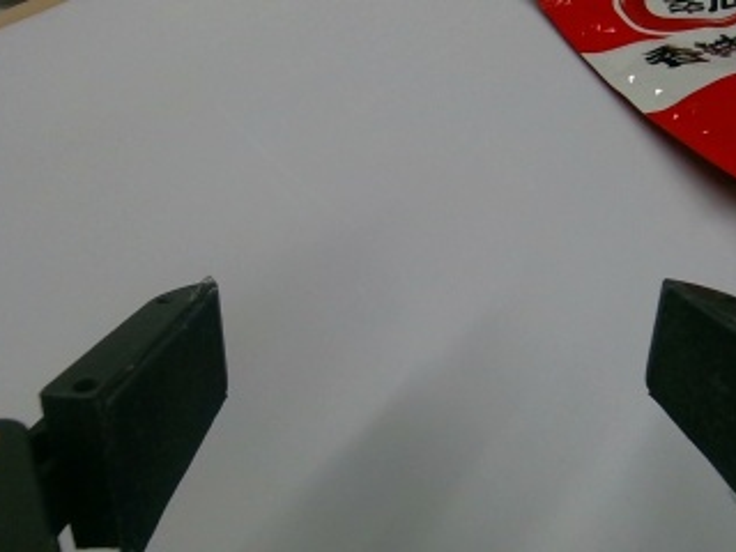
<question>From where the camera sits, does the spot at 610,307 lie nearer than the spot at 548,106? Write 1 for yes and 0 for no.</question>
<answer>1</answer>
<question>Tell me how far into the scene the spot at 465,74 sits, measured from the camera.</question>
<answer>25.1 cm</answer>
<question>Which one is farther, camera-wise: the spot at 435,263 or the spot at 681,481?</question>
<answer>the spot at 435,263</answer>
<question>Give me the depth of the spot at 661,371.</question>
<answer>9.2 cm</answer>
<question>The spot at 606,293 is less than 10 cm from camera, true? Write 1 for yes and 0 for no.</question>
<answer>0</answer>
